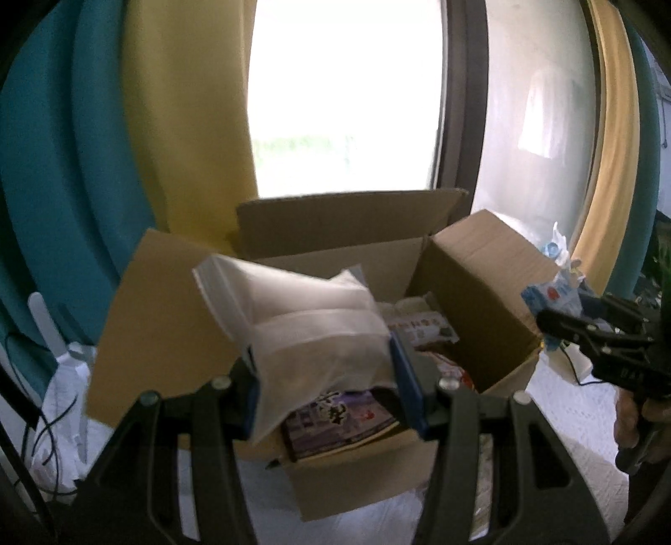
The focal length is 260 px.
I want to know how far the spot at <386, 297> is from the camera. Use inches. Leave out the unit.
15.5

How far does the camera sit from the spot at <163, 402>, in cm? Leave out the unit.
6.6

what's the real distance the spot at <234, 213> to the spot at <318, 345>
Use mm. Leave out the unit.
187

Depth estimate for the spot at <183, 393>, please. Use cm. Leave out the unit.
11.0

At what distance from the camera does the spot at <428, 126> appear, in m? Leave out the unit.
0.374

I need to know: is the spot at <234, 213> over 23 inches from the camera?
no

